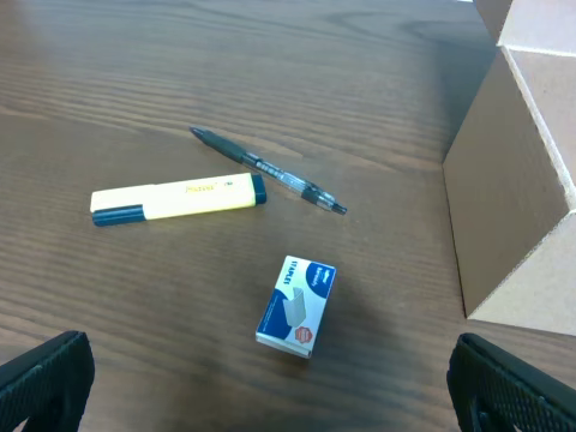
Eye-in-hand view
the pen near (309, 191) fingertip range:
194 mm
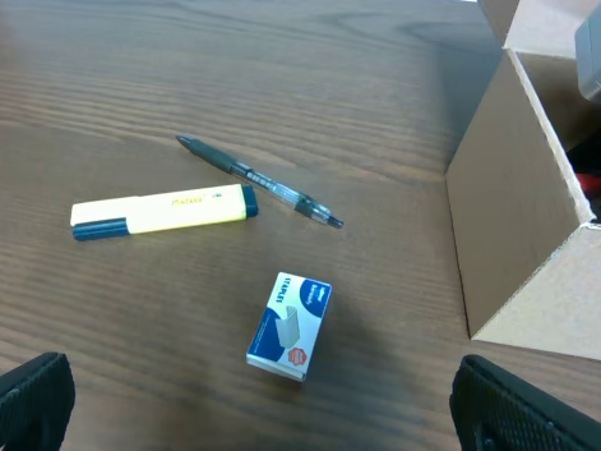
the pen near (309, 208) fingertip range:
191 mm
